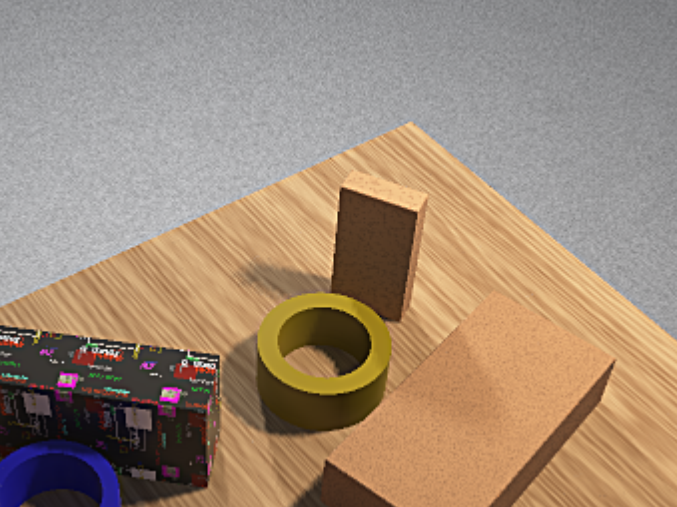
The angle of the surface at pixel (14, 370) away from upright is 90 deg.
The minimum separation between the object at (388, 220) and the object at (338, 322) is 3.5cm.
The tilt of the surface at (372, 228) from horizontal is 90 deg.
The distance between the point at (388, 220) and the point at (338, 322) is 9.7cm.
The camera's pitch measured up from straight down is 45 deg.
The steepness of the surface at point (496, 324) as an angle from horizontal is 0 deg.
